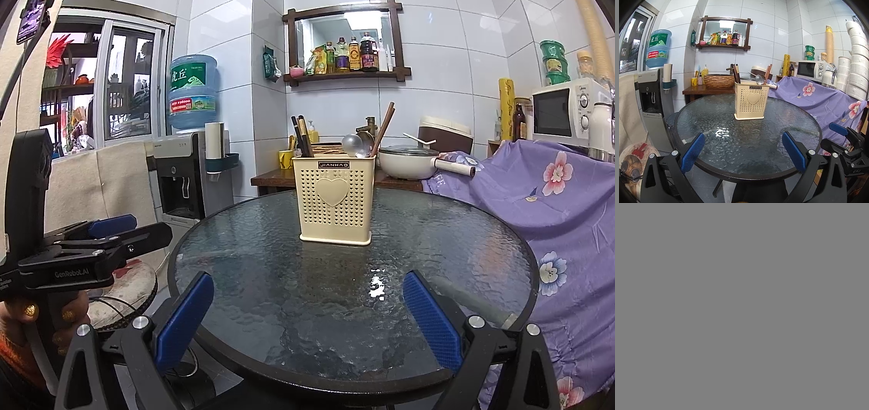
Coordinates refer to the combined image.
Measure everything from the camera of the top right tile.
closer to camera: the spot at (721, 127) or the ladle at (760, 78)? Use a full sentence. Comparing how far the spot at (721, 127) and the ladle at (760, 78) are from the camera, the nearer is the spot at (721, 127).
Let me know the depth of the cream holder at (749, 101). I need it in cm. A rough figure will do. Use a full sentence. Measured from the camera, the cream holder at (749, 101) is 40 cm away.
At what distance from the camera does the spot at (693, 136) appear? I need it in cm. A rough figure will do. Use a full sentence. The spot at (693, 136) has a depth from the camera of 28 cm.
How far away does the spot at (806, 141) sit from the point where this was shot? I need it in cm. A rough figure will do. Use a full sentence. From the viewpoint of this photo, the spot at (806, 141) is 29 cm away.
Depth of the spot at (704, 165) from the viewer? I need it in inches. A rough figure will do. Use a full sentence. The spot at (704, 165) lies at roughly 7 in from the camera.
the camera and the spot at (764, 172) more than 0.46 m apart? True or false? false
